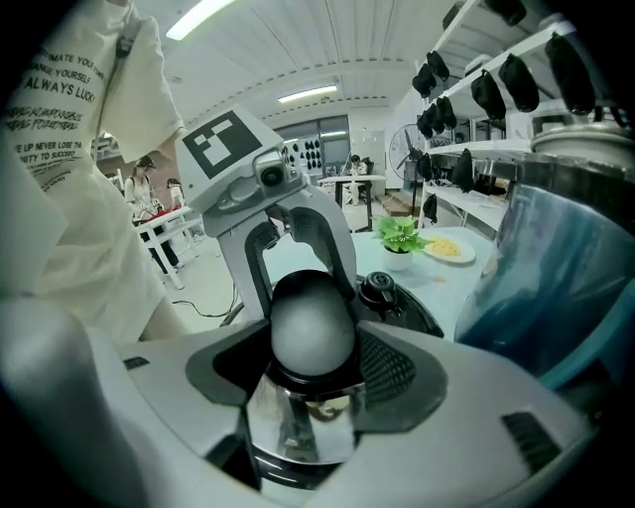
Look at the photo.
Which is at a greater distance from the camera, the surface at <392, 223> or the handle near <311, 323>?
surface at <392, 223>

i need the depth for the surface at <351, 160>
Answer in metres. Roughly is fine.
3.27

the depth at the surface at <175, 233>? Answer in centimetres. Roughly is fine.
131

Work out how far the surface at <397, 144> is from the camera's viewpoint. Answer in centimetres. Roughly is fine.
316

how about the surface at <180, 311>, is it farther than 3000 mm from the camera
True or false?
false

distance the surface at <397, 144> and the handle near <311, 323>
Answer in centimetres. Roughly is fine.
470

